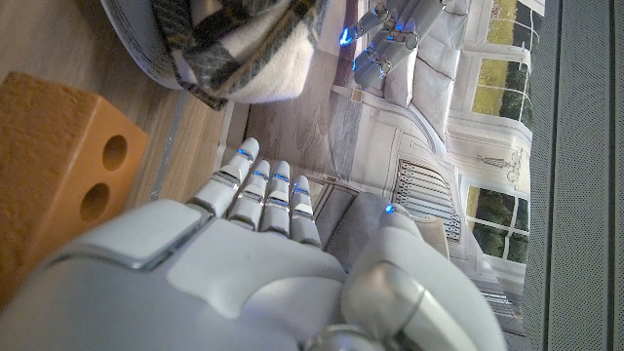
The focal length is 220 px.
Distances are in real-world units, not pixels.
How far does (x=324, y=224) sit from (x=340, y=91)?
274 mm

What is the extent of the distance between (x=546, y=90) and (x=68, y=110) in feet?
5.941

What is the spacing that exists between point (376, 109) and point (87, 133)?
478 millimetres

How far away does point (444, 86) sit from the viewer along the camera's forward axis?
62.8 cm

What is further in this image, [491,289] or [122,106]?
[491,289]

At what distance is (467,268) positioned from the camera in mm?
506

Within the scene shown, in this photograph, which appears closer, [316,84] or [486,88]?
[316,84]

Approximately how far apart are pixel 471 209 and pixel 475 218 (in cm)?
2.7

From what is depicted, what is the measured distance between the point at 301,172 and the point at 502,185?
57.2 cm

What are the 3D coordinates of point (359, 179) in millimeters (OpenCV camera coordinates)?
(111, -2, 467)

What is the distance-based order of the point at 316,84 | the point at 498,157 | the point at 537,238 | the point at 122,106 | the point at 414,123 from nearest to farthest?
1. the point at 122,106
2. the point at 316,84
3. the point at 414,123
4. the point at 498,157
5. the point at 537,238

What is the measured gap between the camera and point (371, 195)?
47.1 cm

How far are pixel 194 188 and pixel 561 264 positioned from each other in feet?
5.097

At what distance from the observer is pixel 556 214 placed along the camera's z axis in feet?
3.456

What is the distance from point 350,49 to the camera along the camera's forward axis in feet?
1.583

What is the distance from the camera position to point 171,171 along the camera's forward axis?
0.291m

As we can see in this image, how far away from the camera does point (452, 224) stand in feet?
1.650

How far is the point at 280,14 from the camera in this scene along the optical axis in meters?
0.127

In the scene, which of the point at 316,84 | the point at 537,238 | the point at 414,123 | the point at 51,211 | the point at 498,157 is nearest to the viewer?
the point at 51,211

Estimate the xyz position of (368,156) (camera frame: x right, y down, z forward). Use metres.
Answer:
(0.132, -0.049, 0.472)

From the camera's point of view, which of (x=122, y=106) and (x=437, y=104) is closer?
(x=122, y=106)

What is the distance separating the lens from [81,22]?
0.432 ft

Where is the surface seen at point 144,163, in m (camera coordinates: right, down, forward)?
(-0.171, -0.017, 0.227)
